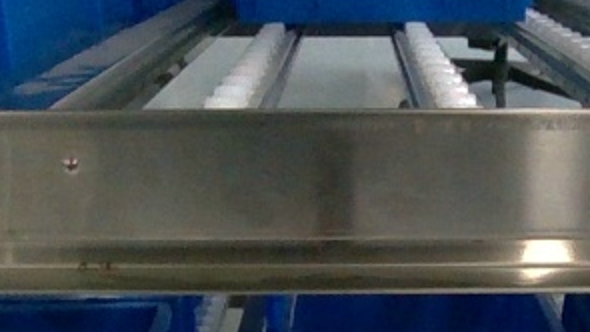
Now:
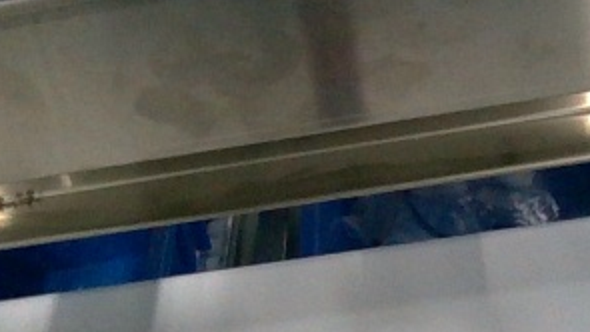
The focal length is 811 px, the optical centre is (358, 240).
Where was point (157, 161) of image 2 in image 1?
[222, 243]
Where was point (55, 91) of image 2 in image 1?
[171, 176]
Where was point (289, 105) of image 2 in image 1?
[326, 214]
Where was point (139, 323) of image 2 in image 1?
out of view
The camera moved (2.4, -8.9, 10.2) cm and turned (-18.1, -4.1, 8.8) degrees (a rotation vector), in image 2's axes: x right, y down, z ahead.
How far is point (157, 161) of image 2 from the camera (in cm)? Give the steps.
Same point in image 1: (222, 243)
Lens distortion: small
Corrected for the turn = (222, 243) rotated by (18.1, 4.1, -8.8) degrees = (258, -2)
Shift in y = -2 - 161 = -163 px
Pixels from centre = -2 - 240 = -242 px
Depth = (focal length * move down - pixels from centre * move ahead) / shift = (811 * (-8.9) - (-242) * 10.2) / (-163) = (-7217.9 - (-2468.4)) / (-163) = -4749.5 / (-163) = 29.1 cm
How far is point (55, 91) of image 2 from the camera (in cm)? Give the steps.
Same point in image 1: (171, 176)
Lens distortion: small
Corrected for the turn = (171, 176) rotated by (18.1, 4.1, -8.8) degrees = (192, -66)
Shift in y = -66 - 91 = -157 px
Pixels from centre = -66 - 240 = -306 px
Depth = (focal length * move down - pixels from centre * move ahead) / shift = (811 * (-8.9) - (-306) * 10.2) / (-157) = (-7217.9 - (-3121.2)) / (-157) = -4096.7 / (-157) = 26.1 cm
